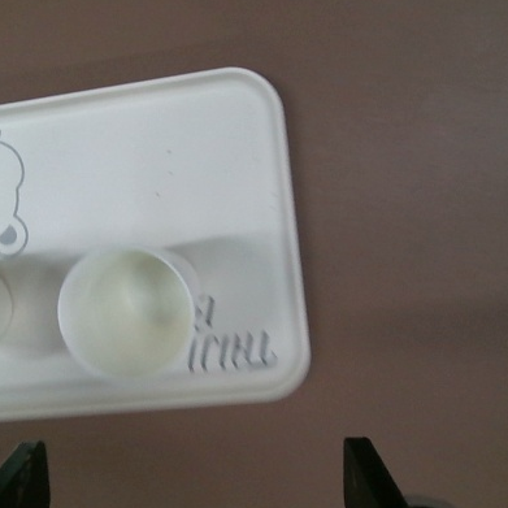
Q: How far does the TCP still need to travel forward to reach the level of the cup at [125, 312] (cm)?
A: 19.5
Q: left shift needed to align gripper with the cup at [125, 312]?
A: Yes
